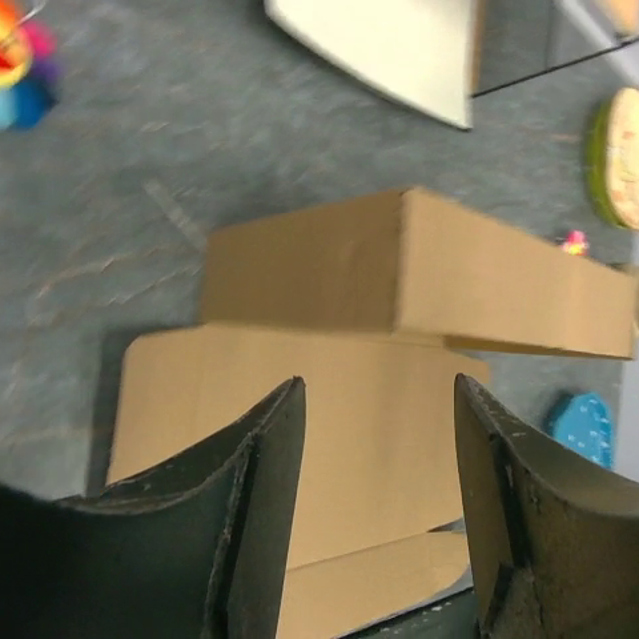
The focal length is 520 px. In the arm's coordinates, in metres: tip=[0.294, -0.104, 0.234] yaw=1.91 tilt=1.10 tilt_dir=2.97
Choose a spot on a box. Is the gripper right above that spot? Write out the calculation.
Box: pixel (408, 265)
Going straight down, the gripper lands at: (124, 355)
Error right in the picture ~ 0.055 m
Error up in the picture ~ 0.043 m
Picture right, in the arm's axes = (cos(yaw), sin(yaw)) = (cos(1.91), sin(1.91)) = (-0.333, 0.943)
Picture up, in the arm's axes = (-sin(yaw), cos(yaw)) = (-0.943, -0.333)
Move = error right * picture right + error up * picture up = 0.055 * (-0.333, 0.943) + 0.043 * (-0.943, -0.333) = (-0.059, 0.038) m
New position = tip + move = (0.294, -0.104) + (-0.059, 0.038) = (0.235, -0.066) m
Length of the move = sqrt((-0.059)**2 + 0.038**2) = 0.070 m
Lined up (within 0.02 m)? 0.070 >= 0.02, so no
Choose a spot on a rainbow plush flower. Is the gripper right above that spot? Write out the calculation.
Rainbow plush flower: pixel (5, 73)
Going straight down, the gripper lands at: (124, 355)
Error right in the picture ~ -0.063 m
Error up in the picture ~ 0.140 m
Picture right, in the arm's axes = (cos(yaw), sin(yaw)) = (cos(1.91), sin(1.91)) = (-0.333, 0.943)
Picture up, in the arm's axes = (-sin(yaw), cos(yaw)) = (-0.943, -0.333)
Move = error right * picture right + error up * picture up = -0.063 * (-0.333, 0.943) + 0.140 * (-0.943, -0.333) = (-0.111, -0.106) m
New position = tip + move = (0.294, -0.104) + (-0.111, -0.106) = (0.183, -0.210) m
Length of the move = sqrt((-0.111)**2 + (-0.106)**2) = 0.153 m
Lined up (within 0.02 m)? 0.153 >= 0.02, so no
